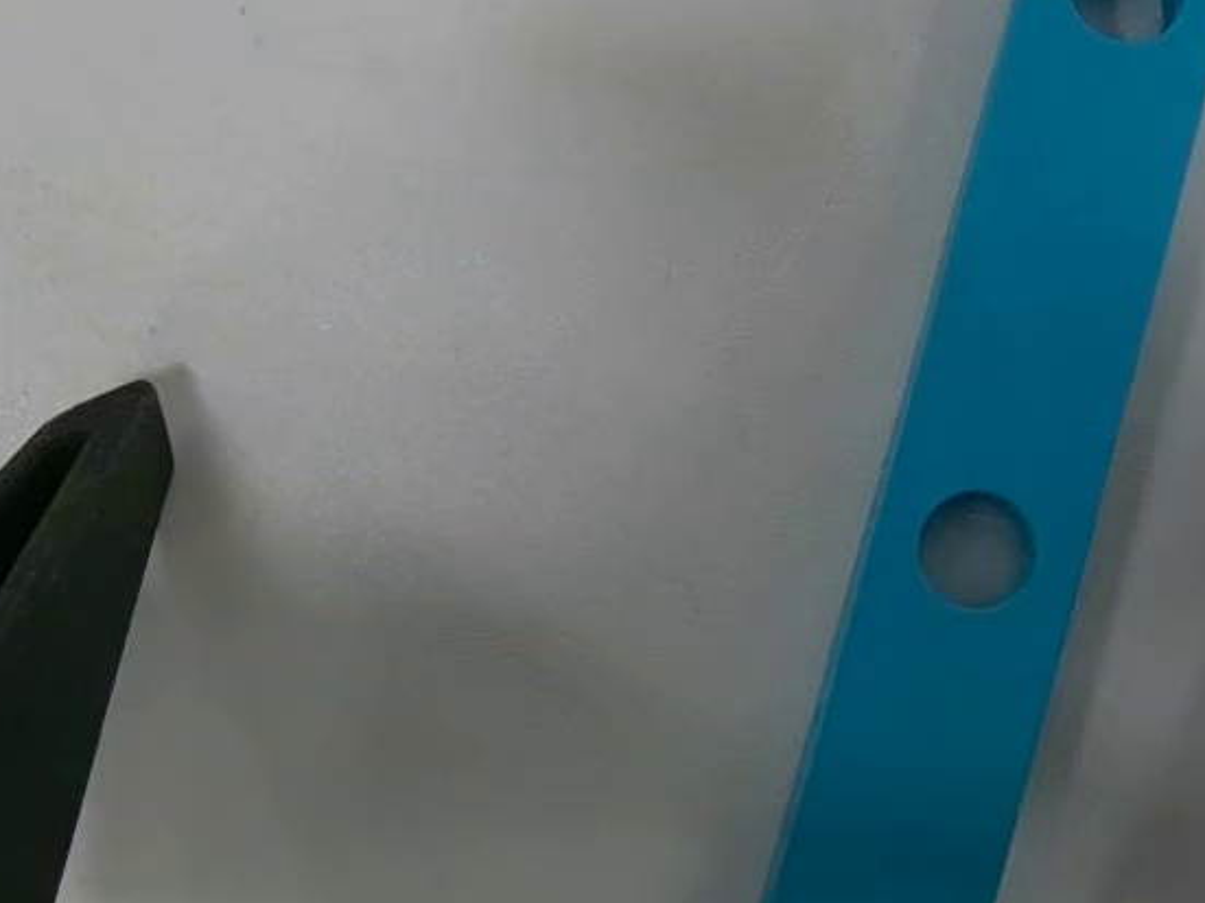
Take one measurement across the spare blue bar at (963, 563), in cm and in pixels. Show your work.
Real span: about 1.8 cm
Opposite edges: (864, 537), (1075, 594)
Span in the image = sqrt((1075 - 864)^2 + (594 - 537)^2) = 219 px
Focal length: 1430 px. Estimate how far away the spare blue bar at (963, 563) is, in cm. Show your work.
Distance = focal length * real span / span in the image = 1430 * 1.8 / 219 = 11.8 cm
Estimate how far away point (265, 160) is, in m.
0.130
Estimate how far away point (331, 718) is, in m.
0.127
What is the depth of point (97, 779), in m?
0.126
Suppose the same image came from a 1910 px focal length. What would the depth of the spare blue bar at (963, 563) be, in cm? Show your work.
Distance = focal length * real span / span in the image = 1910 * 1.8 / 219 = 15.7 cm
